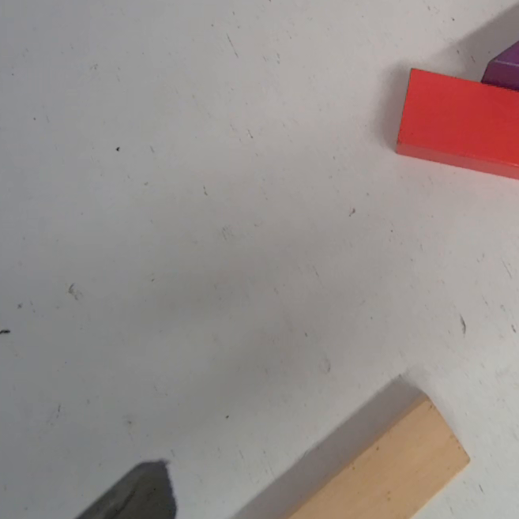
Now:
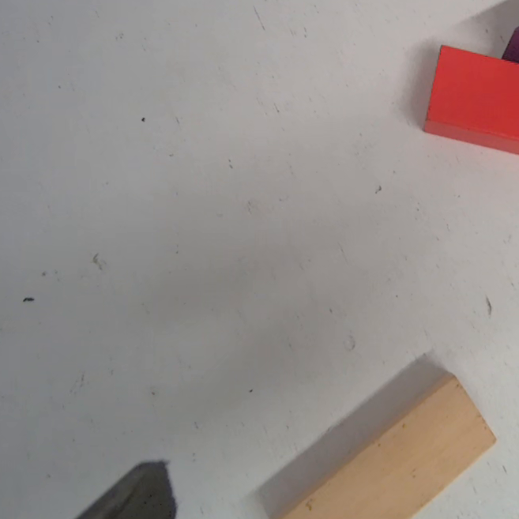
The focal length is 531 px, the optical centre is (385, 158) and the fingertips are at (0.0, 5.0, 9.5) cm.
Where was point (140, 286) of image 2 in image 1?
[116, 314]
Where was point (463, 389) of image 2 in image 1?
[436, 410]
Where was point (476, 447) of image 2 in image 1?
[451, 467]
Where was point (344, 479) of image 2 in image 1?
[318, 504]
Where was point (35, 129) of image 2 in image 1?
[10, 159]
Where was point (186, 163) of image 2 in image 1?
[161, 190]
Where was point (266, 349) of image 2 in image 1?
[242, 374]
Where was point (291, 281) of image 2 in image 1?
[266, 305]
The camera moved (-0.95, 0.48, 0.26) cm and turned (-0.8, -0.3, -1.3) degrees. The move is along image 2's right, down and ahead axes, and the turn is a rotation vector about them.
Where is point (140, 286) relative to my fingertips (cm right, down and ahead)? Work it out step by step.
In image 1: (116, 314)
Lens distortion: small
Without the rotation = (116, 314) rotated by (0.8, 0.3, 1.3) degrees = (117, 300)
Parallax in x = 117 - 140 = -23 px
Pixels from centre = 117 - 385 = -268 px
Depth = (focal length · move right - pixels from centre · move ahead) / parallax = (531 · (-0.95) - (-268) · 0.26) / (-23) = (-504.45 - (-69.68)) / (-23) = -434.77 / (-23) = 18.9 cm
Right of the camera ≈ -8.8 cm
Down from the camera ≈ 4.3 cm
From the fingertips = (right, down, depth) - fingertips = (-8.8, 4.3, 18.9) - (0.0, 5.0, 9.5) = (-8.8, -0.7, 9.4) cm
If I closed now, would that point be between the fingertips? no
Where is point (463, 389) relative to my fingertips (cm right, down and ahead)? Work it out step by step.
In image 1: (436, 410)
Lens distortion: small
Without the rotation = (436, 410) rotated by (0.8, 0.3, 1.3) degrees = (433, 402)
Parallax in x = 433 - 463 = -30 px
Pixels from centre = 433 - 385 = 48 px
Depth = (focal length · move right - pixels from centre · move ahead) / parallax = (531 · (-0.95) - 48 · 0.26) / (-30) = (-504.45 - 12.48) / (-30) = -516.93 / (-30) = 17.2 cm
Right of the camera ≈ 2.5 cm
Down from the camera ≈ 7.0 cm
From the fingertips = (right, down, depth) - fingertips = (2.5, 7.0, 17.2) - (0.0, 5.0, 9.5) = (2.5, 2.0, 7.7) cm
If I closed now, would that point be between the fingertips? no
